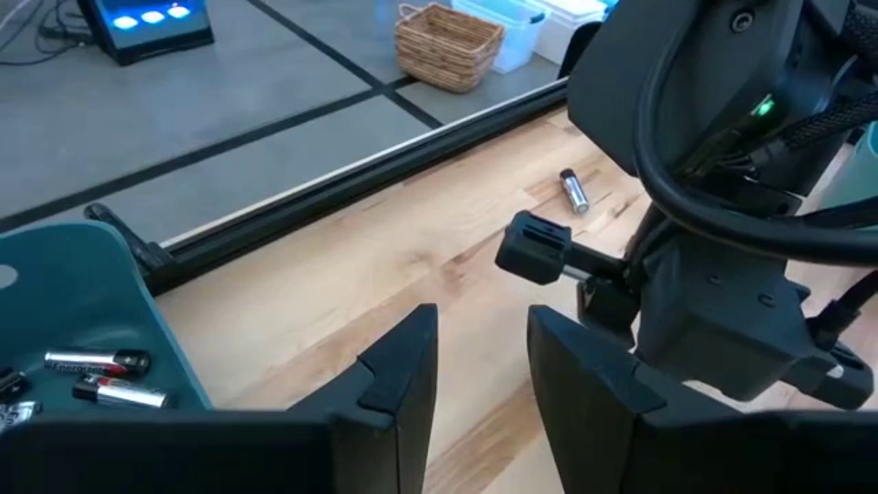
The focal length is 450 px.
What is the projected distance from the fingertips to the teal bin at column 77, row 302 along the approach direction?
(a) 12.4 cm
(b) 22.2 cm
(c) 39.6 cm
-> a
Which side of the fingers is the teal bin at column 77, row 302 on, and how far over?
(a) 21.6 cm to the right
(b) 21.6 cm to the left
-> b
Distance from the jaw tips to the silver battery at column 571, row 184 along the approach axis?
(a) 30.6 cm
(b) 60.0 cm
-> a
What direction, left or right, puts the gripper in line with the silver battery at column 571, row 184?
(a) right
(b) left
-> a
